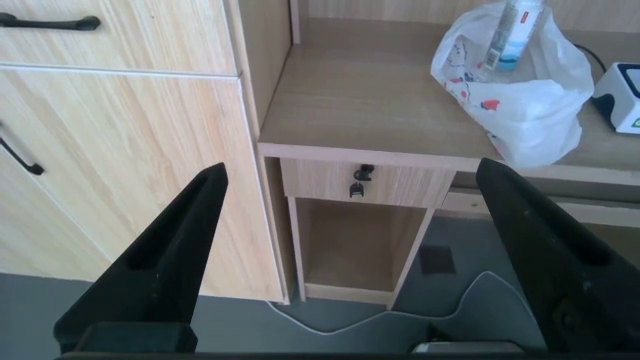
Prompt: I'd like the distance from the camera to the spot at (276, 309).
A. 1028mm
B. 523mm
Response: A

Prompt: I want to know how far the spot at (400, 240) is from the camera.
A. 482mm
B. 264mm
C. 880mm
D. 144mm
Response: C

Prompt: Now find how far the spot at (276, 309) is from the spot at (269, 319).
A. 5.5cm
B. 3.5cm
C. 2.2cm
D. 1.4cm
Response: B

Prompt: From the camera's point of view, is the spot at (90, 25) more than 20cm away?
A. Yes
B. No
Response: A

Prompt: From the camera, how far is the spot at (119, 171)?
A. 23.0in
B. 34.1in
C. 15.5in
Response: A

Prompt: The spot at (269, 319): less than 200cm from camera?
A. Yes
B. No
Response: A

